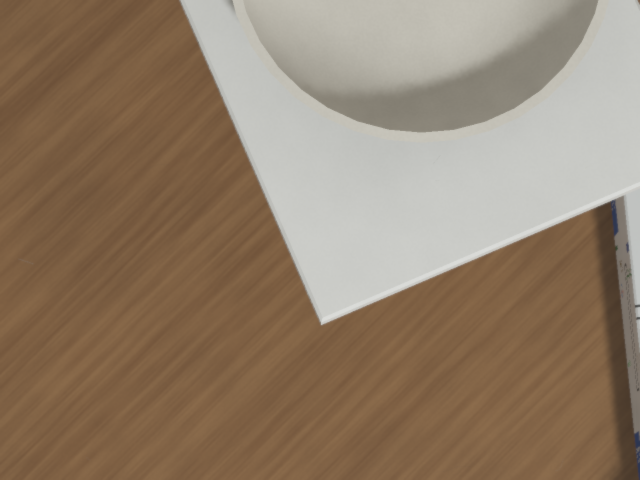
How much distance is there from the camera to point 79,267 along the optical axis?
982 millimetres

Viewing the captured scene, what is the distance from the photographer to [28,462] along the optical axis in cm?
96.9

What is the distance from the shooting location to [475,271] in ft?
3.225

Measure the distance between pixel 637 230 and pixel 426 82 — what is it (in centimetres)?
23.0

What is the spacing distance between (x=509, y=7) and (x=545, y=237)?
0.252 m

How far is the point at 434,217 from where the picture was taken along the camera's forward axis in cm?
73.8

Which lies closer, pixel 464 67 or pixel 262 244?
pixel 464 67

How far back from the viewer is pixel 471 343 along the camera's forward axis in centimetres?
97.8

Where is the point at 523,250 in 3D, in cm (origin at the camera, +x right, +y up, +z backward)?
(8.1, -0.4, -98.4)

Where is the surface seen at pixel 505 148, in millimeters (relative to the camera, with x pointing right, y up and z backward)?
(56, 28, -742)

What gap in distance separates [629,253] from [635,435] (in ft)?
0.247

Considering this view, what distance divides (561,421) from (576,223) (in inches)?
3.14

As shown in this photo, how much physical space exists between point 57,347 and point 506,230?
0.956 feet

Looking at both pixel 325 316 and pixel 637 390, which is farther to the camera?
pixel 637 390

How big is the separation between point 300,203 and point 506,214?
62 millimetres

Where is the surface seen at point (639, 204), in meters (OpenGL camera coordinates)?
(0.123, 0.014, -0.948)

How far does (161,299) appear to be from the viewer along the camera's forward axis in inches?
38.60

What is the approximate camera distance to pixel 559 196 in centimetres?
74.0

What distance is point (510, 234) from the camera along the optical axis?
73.8cm

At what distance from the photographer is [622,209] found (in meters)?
0.956
